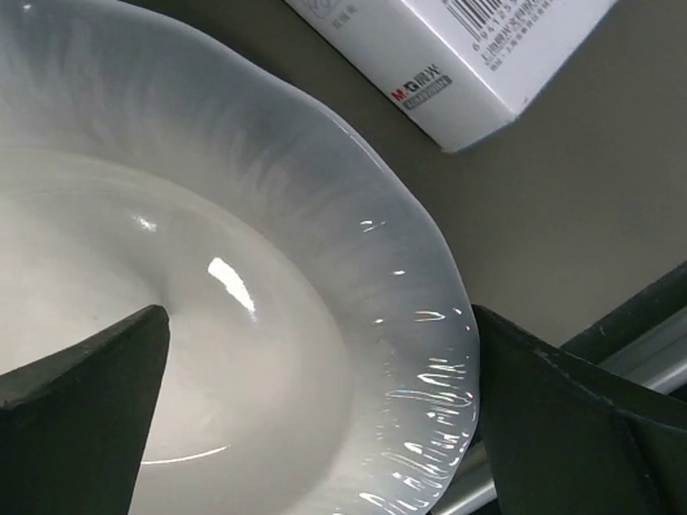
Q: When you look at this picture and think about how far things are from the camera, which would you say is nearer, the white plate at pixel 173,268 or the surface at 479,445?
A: The white plate at pixel 173,268 is closer.
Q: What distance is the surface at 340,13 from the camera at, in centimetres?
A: I'd estimate 11.0 centimetres.
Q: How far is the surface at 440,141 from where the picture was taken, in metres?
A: It's 0.131 metres away.
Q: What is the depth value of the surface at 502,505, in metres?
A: About 0.120 metres from the camera.
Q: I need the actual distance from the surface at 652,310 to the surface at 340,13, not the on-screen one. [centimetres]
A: 15.8 centimetres
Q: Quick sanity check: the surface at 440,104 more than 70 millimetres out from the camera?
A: Yep.
